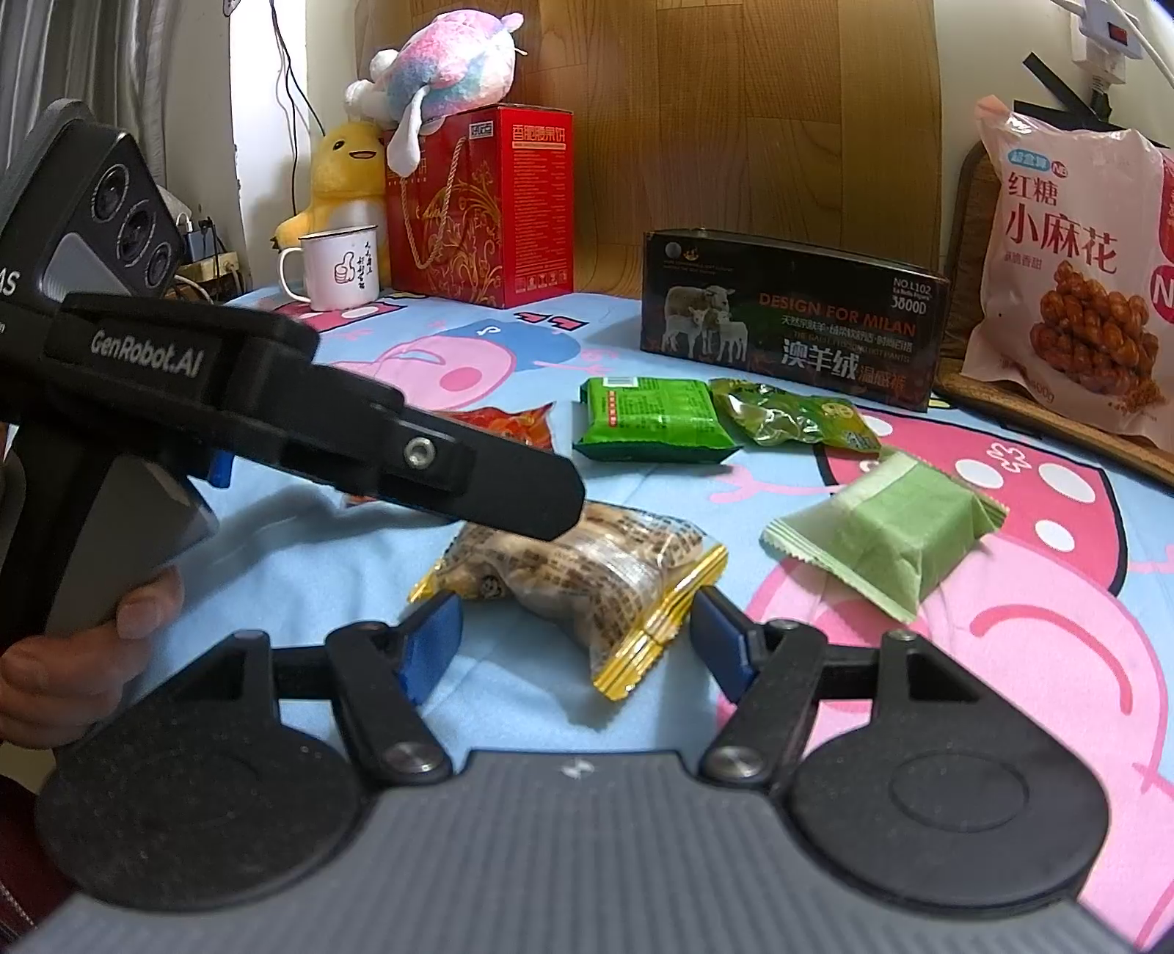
Question: closer to camera: the red gift box or the matte pale-green wafer packet near (902, 525)?
Answer: The matte pale-green wafer packet.

Question: Can you tell whether the bright green packet near (637, 419) is broader than 4.4in?
Answer: No.

Question: Which is farther away in this picture, the bright green packet near (637, 419) or the cartoon-print bedsheet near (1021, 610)?
Answer: The bright green packet.

